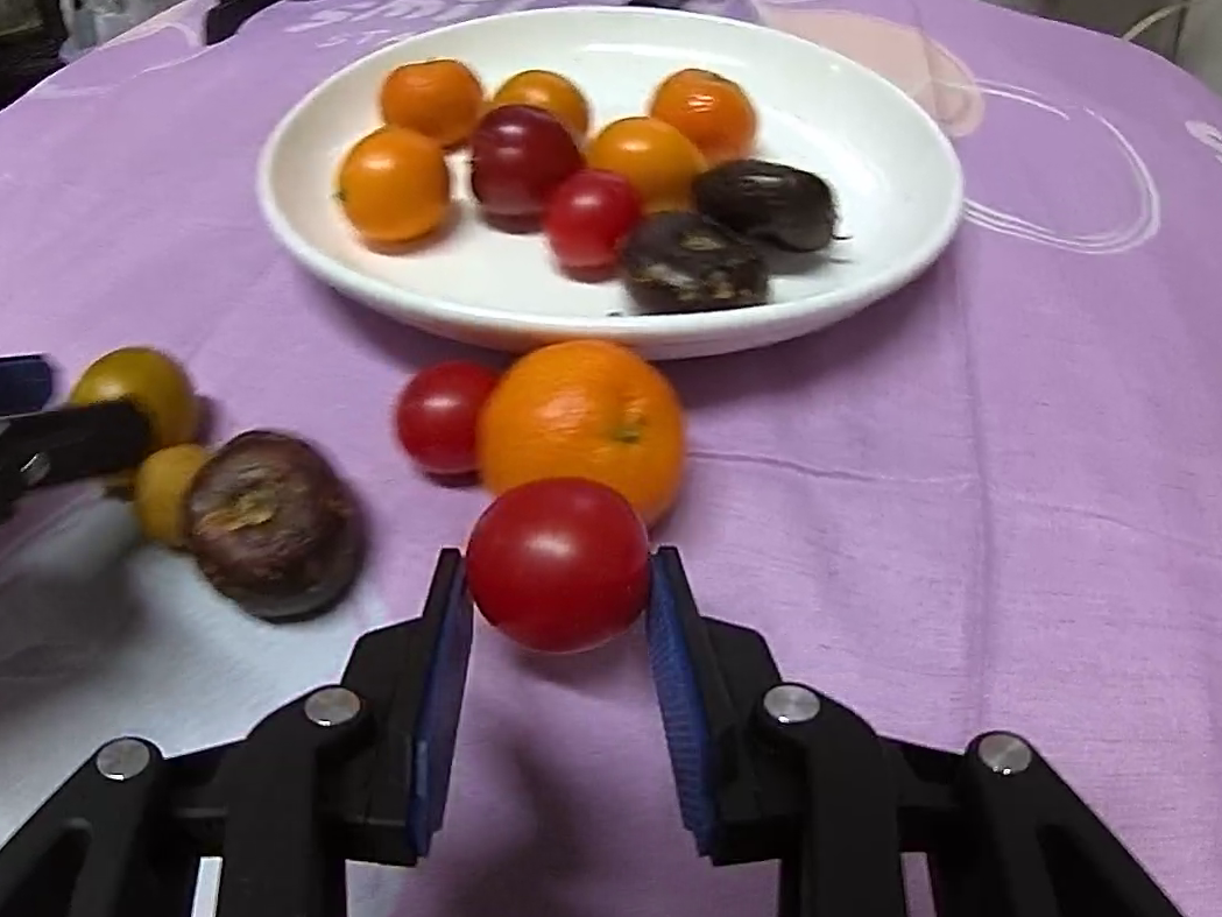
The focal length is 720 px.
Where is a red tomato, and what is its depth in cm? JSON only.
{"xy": [557, 562], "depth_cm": 11.1}
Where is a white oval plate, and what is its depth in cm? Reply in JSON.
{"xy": [848, 131], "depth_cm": 27.1}
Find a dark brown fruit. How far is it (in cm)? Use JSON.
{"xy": [272, 524], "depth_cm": 14.2}
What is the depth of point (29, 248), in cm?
26.9
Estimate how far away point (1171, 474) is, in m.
0.153
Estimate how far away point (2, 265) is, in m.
0.262
